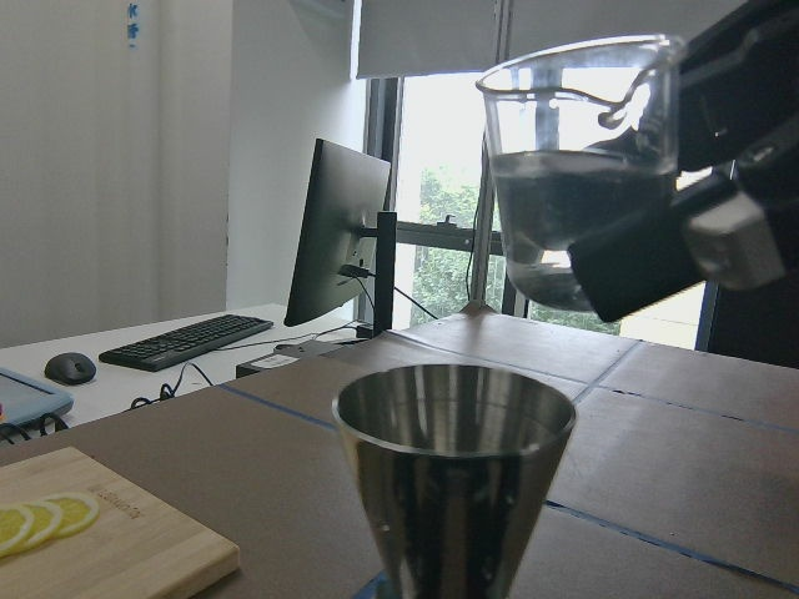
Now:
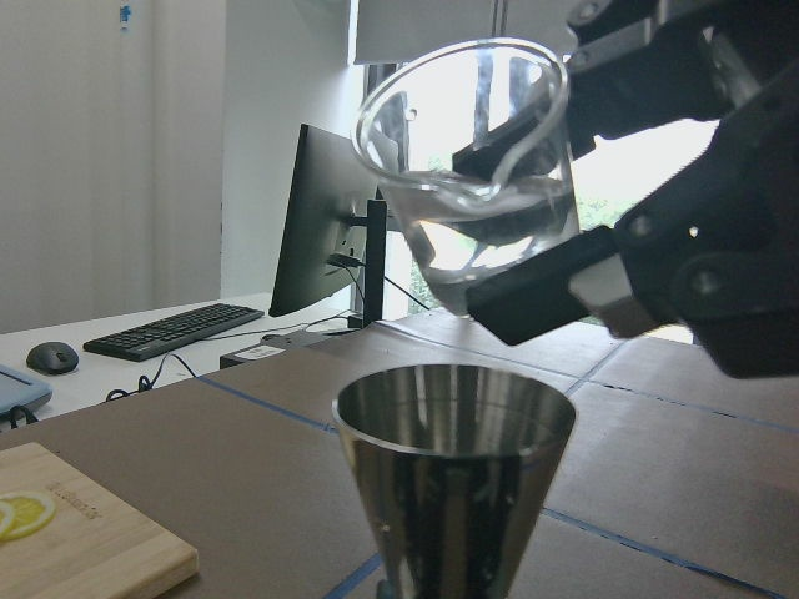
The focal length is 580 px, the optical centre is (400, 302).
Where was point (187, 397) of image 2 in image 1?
[209, 404]
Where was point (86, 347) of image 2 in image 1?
[102, 358]
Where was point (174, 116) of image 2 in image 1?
[180, 131]
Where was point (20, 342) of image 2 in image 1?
[38, 353]
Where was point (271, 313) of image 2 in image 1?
[287, 323]
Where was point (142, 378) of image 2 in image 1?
[165, 386]
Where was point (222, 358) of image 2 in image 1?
[238, 367]
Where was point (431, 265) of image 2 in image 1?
moved
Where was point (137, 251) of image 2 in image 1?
[144, 264]
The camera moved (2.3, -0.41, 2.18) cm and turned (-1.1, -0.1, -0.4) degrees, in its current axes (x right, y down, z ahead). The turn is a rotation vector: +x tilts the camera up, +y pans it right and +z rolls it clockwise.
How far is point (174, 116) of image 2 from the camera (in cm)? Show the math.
Match in image 1: (180, 131)
Lens distortion: small
Corrected for the turn = (180, 131) rotated by (1.1, 0.1, 0.4) degrees = (181, 117)
Shift in x = 181 - 174 = 7 px, too small to triangulate
Depth by eye: about 228.9 cm
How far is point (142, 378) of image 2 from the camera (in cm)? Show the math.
Match in image 1: (165, 386)
Lens distortion: small
Corrected for the turn = (165, 386) rotated by (1.1, 0.1, 0.4) degrees = (166, 373)
Shift in x = 166 - 142 = 24 px
Pixels from centre = 166 - 400 = -234 px
Depth = (focal length * move right - pixels from centre * move ahead) / shift = (580 * 2.3 - (-234) * 2.18) / 24 = (1334 - (-510.12)) / 24 = 1844.12 / 24 = 76.8 cm
